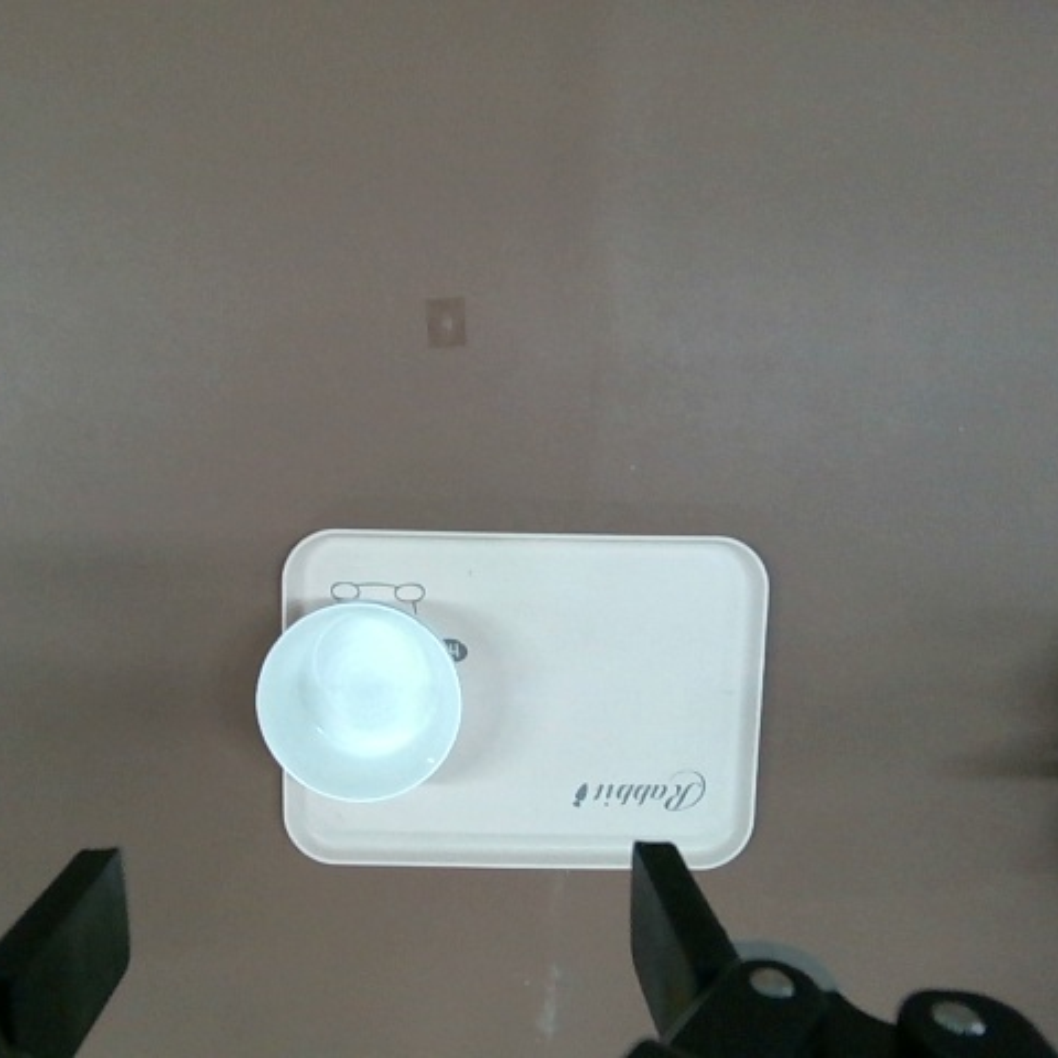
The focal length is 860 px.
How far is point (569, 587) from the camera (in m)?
0.544
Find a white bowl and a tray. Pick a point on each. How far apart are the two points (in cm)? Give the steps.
White bowl: pixel (358, 682), depth ≈ 53.5 cm
Tray: pixel (609, 651), depth ≈ 54.8 cm
Offset in the image plane ≈ 16.1 cm
Depth offset = 54.8 - 53.5 = 1.3 cm
Distance = sqrt(offset in the image plane^2 + depth offset^2) = sqrt(16.1^2 + 1.3^2) = 16.2 cm
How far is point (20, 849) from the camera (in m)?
0.566
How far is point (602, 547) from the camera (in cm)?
54.1
